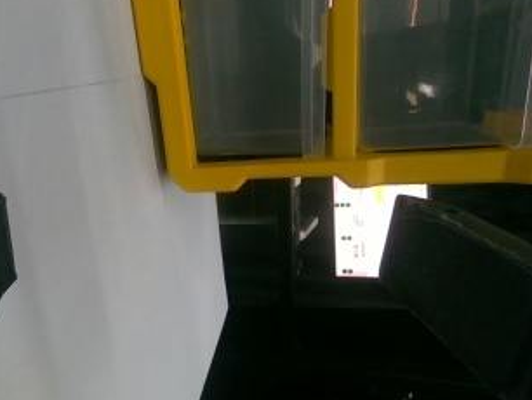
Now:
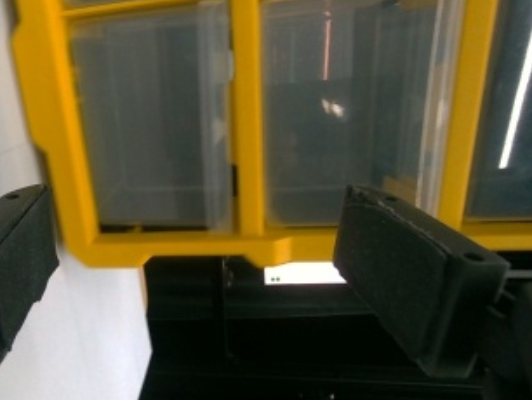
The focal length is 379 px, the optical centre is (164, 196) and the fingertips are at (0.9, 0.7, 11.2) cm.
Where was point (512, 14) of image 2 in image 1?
out of view
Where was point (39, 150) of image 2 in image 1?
[149, 82]
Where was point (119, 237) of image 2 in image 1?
[216, 164]
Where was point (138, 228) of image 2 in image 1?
[233, 157]
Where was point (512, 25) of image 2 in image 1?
out of view
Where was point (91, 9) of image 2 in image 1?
out of view
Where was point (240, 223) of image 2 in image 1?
[333, 148]
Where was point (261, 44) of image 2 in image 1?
out of view
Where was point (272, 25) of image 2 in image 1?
out of view
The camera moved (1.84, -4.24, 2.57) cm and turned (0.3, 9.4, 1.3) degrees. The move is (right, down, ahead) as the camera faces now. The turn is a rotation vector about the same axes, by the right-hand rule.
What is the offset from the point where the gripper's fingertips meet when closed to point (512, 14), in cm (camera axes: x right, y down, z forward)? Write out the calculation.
In image 1: out of view, so can't triangulate
Estimated depth ≈ 15.7 cm
Right of the camera = (x - centre x) × depth / focal length = (512 - 164) × 15.7 / 379 = 14.4 cm
Down from the camera = (y - centre y) × depth / focal length = (14 - 196) × 15.7 / 379 = -7.5 cm
From the fingertips = (right, down, depth) - fingertips = (14.4, -7.5, 15.7) - (0.9, 0.7, 11.2) = (13.5, -8.2, 4.5) cm
Between the fingers? no
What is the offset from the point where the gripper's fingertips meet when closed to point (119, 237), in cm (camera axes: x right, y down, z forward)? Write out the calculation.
In image 1: (216, 164)
Lens distortion: small
Corrected for the turn = (216, 164) rotated by (-0.3, -9.4, -1.3) degrees = (153, 166)
Shift in y = 166 - 237 = -71 px
Pixels from centre = 166 - 196 = -30 px
Depth = (focal length × move down - pixels from centre × move ahead) / shift = (379 × (-4.24) - (-30) × 2.57) / (-71) = (-1606.96 - (-77.1)) / (-71) = -1529.86 / (-71) = 21.5 cm
Right of the camera = (x - centre x) × depth / focal length = (119 - 164) × 21.5 / 379 = -2.6 cm
Down from the camera = (y - centre y) × depth / focal length = (237 - 196) × 21.5 / 379 = 2.3 cm
From the fingertips = (right, down, depth) - fingertips = (-2.6, 2.3, 21.5) - (0.9, 0.7, 11.2) = (-3.5, 1.6, 10.3) cm
Between the fingers? no
